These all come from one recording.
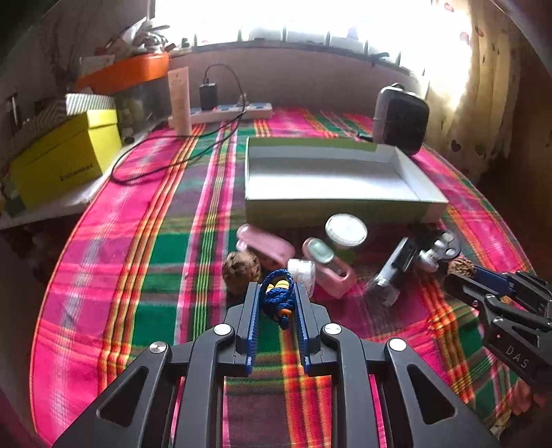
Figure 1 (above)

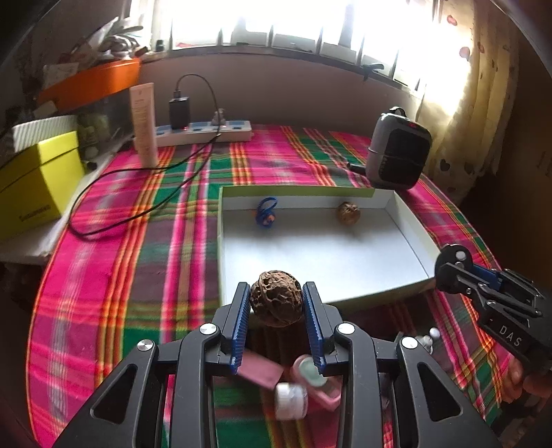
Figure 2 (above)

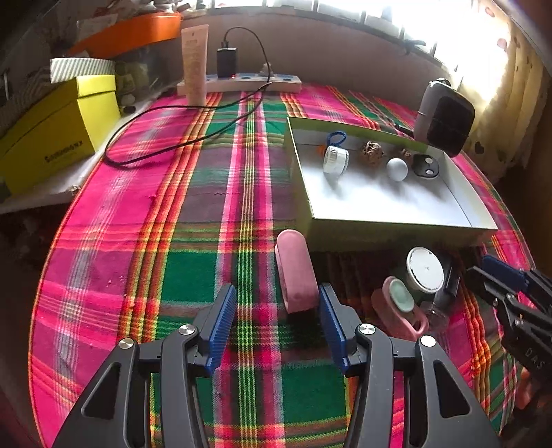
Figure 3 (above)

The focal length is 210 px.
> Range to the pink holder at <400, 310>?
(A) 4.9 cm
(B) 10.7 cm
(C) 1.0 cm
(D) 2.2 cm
B
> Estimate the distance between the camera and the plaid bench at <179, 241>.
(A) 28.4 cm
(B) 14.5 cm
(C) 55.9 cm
B
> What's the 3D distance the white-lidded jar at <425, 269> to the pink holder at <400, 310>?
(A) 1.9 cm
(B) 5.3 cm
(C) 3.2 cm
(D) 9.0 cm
C
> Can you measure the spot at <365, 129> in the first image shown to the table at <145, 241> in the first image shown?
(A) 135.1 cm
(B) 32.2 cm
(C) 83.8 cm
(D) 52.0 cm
D
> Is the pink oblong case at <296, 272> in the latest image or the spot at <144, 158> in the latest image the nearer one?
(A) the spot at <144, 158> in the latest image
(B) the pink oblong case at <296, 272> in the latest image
B
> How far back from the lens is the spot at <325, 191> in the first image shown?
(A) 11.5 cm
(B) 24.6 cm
B
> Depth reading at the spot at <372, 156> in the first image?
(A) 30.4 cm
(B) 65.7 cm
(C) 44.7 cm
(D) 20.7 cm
A
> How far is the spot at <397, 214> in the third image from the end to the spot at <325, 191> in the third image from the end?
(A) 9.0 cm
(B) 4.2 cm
A
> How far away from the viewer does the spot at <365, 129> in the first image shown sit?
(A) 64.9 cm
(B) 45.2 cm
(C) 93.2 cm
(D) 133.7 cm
B
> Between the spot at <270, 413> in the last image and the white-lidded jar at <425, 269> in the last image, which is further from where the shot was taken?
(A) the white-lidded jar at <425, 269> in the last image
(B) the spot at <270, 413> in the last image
A
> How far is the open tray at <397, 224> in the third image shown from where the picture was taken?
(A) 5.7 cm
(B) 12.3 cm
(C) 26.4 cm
B
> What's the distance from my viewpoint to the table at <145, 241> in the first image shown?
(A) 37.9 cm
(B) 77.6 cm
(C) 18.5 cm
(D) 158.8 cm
C
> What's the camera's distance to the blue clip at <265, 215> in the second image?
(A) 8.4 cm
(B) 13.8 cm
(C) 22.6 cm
C
